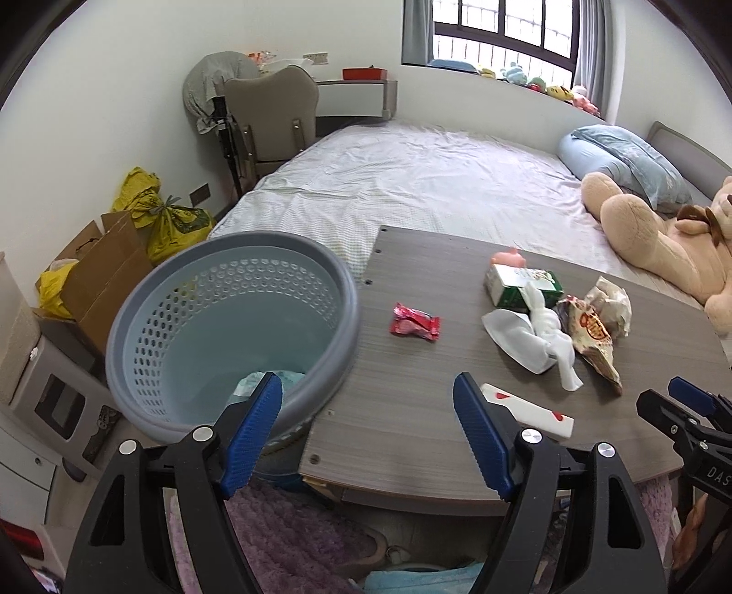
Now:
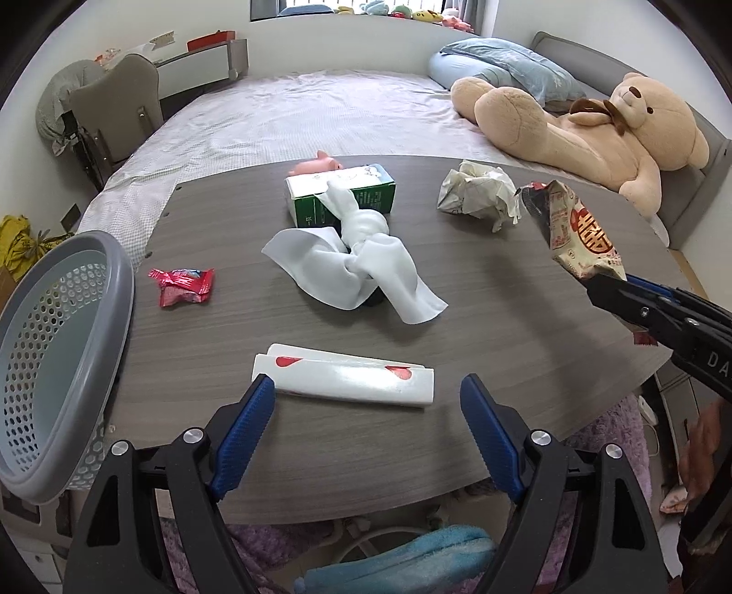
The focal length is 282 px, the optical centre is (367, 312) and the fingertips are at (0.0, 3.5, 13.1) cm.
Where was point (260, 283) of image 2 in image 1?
[469, 339]
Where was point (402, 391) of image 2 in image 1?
[558, 427]
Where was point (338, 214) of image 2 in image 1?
[530, 307]
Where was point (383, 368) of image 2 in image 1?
[550, 412]
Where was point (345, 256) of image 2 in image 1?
[542, 340]
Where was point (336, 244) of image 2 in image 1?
[531, 328]
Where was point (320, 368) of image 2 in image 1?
[521, 404]
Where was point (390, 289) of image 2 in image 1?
[563, 367]
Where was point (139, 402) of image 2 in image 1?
[367, 399]
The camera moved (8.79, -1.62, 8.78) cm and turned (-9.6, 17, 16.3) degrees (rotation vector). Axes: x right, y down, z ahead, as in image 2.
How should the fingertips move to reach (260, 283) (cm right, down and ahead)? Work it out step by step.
Match in image 1: (469, 339)
Lens distortion: too large to triangulate
Depth ≈ 17.3 cm
Right of the camera ≈ -7.0 cm
Down from the camera ≈ -1.9 cm
From the fingertips = (right, down, depth) − fingertips = (-7.0, -1.9, 17.3) − (0.0, 3.5, 13.1) = (-7.0, -5.4, 4.2) cm
Is that point where the fingertips would close? no
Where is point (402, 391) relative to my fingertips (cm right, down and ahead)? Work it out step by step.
Match in image 1: (558, 427)
Lens distortion: too large to triangulate
Depth ≈ 12.6 cm
Right of the camera ≈ 1.6 cm
Down from the camera ≈ 3.7 cm
From the fingertips = (right, down, depth) − fingertips = (1.6, 3.7, 12.6) − (0.0, 3.5, 13.1) = (1.6, 0.2, -0.5) cm
Is that point where the fingertips would close? yes
